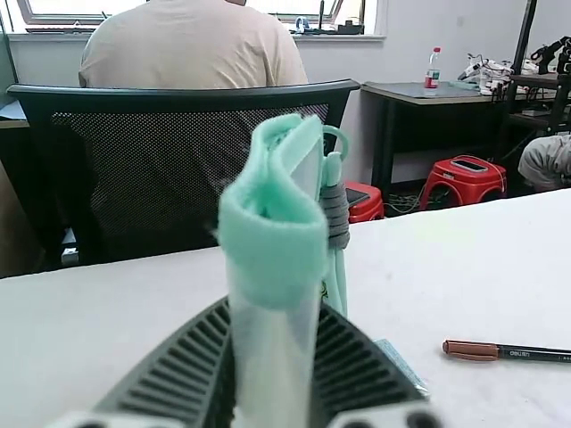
Given pixel (554, 407) and pixel (356, 33), return the one closer to the camera.

Pixel (554, 407)

What's the depth of pixel (327, 73) in this frame?

2.194 meters

how far away is pixel (70, 27) from pixel (554, 407)

2.110 meters

Given pixel (70, 27) and pixel (96, 120), return the one closer to the camera.

Pixel (96, 120)

camera to pixel (528, 377) distance pls

0.285 meters

Taking depth into account, what's the distance between pixel (96, 120) and pixel (519, 364)?

0.530 meters

distance camera pixel (519, 364)

0.296 meters

Distance between pixel (528, 377) and pixel (356, 33) please

2.198 meters

